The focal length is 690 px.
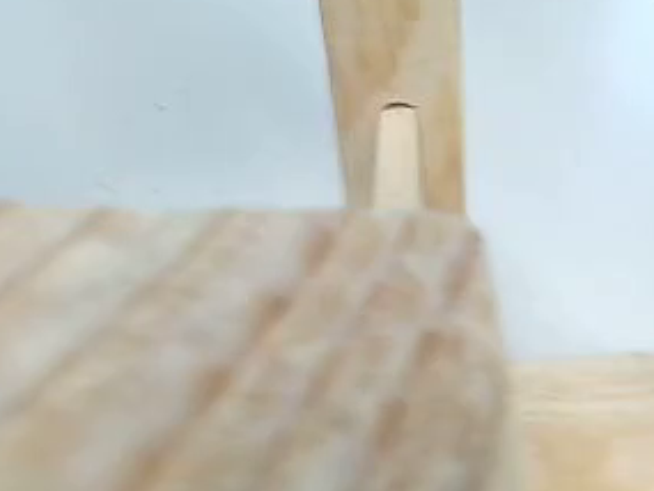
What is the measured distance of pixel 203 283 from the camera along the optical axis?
0.174 ft

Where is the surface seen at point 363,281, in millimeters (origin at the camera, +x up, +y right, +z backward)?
(-3, 3, -58)

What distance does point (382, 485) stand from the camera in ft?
0.155

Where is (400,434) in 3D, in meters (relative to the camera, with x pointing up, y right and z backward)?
(-0.013, 0.005, -0.049)

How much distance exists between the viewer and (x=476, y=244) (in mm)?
67

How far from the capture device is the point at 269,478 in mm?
49

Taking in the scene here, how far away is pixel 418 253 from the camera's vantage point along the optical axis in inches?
2.43

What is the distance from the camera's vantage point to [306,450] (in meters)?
0.049

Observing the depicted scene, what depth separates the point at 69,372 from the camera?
51 mm

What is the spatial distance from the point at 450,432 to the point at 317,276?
0.055 ft

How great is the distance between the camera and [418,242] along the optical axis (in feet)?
0.207

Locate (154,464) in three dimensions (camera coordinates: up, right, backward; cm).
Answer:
(-1.5, -1.1, -5.1)

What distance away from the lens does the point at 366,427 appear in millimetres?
49
